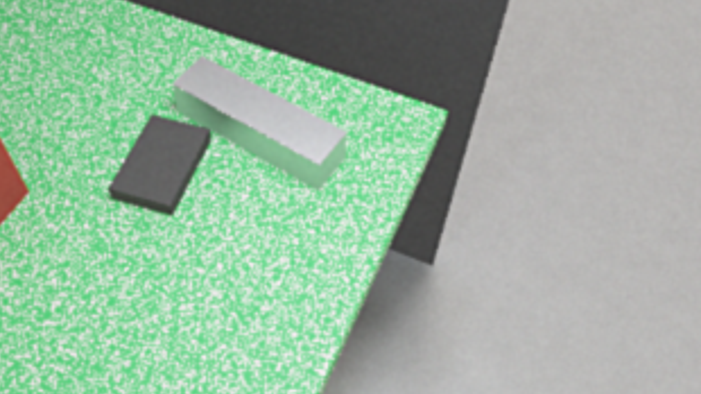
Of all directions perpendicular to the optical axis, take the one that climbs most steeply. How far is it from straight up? 56 degrees.
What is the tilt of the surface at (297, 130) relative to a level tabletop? 0 degrees.
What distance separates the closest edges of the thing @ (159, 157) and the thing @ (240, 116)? 1.2 centimetres.
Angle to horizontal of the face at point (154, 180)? 0 degrees.
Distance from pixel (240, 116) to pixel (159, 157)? 10.5 centimetres.
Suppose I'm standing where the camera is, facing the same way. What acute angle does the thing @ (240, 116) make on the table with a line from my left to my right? 32 degrees.
